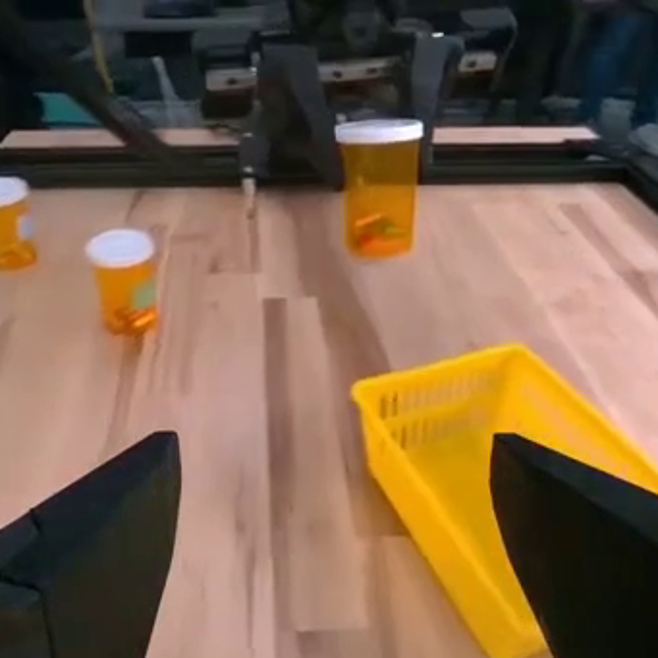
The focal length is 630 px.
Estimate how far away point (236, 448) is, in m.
0.376
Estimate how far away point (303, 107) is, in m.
0.327
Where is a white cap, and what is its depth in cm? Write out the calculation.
Pixel: (361, 132)
Opposite edges: (336, 132), (423, 132)
Size in pixels = 423 - 336 = 87 px
Physical size ~ 4.3 cm
Depth = focal length * physical size / size in pixels = 630 * 4.3 / 87 = 31.1 cm
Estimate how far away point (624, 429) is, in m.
0.393
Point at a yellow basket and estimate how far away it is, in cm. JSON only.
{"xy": [438, 406], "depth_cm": 36.0}
